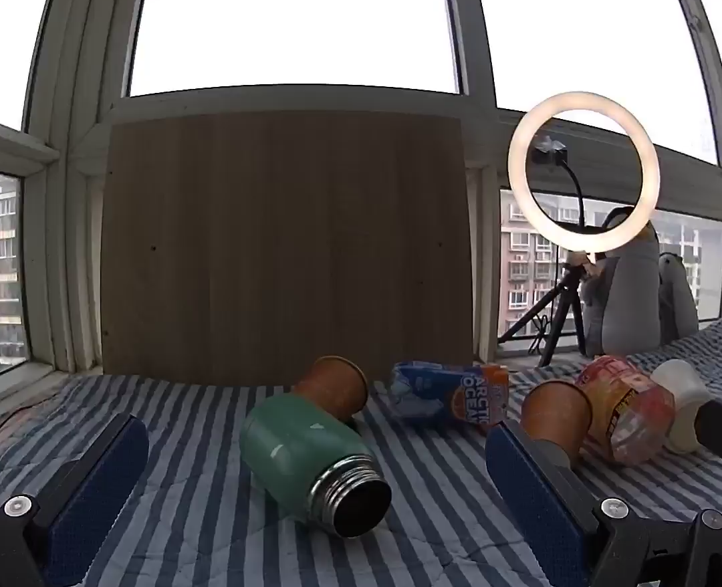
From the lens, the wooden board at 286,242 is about 0.56m away.
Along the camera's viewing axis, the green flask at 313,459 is 0.24m out.
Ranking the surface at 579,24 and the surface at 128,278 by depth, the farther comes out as the surface at 579,24.
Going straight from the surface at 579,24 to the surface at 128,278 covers 1.04m.
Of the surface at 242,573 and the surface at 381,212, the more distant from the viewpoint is the surface at 381,212.
